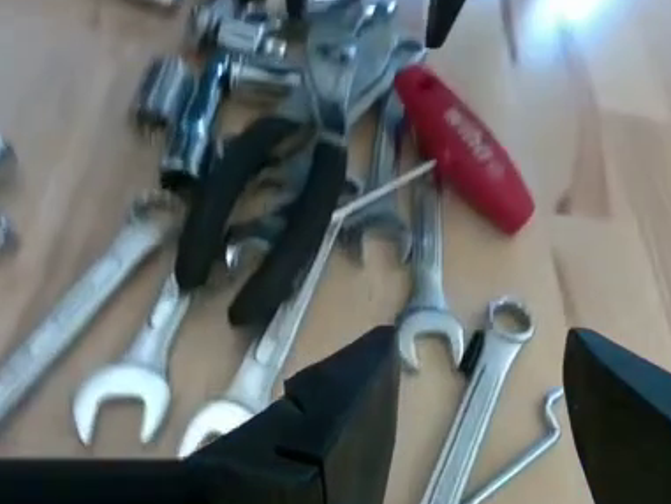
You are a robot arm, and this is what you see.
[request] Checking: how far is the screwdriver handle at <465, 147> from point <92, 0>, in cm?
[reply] Somewhere around 16.6cm.
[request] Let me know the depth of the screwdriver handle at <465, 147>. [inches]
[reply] Somewhere near 8.2in.
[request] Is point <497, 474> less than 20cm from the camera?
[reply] yep
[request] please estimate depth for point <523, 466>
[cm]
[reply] Estimated at 16.3cm.
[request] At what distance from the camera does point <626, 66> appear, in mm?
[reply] 294mm, roughly.
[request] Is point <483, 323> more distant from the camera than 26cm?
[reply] nope
